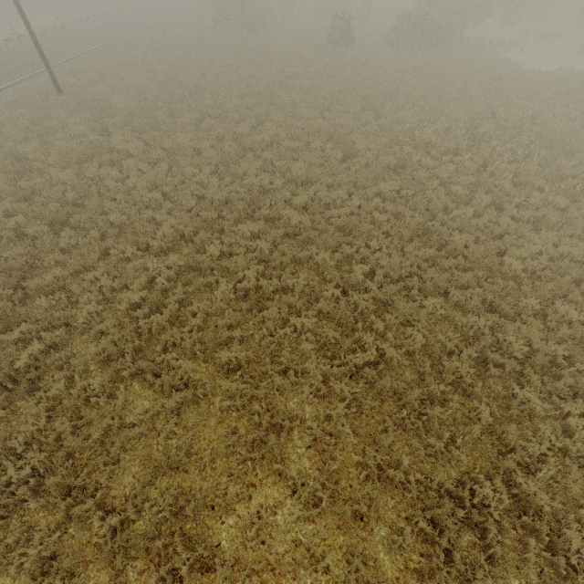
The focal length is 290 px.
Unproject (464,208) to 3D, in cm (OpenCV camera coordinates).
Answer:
(613, -296, 1036)

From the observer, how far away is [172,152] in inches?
529

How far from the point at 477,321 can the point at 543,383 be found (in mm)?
1839

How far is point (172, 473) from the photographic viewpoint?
528 centimetres

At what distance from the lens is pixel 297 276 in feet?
26.4

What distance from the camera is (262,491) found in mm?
5109

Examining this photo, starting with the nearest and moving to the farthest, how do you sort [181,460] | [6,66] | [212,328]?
[181,460] → [212,328] → [6,66]

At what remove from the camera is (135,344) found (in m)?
6.66

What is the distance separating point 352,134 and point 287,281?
36.0 feet

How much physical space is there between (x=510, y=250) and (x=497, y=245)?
0.36 meters

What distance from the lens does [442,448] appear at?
17.5ft

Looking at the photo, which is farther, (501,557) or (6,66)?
(6,66)

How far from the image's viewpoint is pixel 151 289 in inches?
323

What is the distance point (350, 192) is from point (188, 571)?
37.2 ft

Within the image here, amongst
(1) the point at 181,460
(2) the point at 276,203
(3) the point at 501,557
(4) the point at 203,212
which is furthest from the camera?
(2) the point at 276,203

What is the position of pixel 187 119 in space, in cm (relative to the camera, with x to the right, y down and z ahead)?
(-553, -910, 1545)

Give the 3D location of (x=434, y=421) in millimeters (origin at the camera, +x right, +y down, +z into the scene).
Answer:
(2843, 2570, 5812)

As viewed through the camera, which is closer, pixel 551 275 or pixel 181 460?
pixel 181 460

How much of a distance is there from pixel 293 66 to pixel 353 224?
67.6ft

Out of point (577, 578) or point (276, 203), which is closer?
point (577, 578)
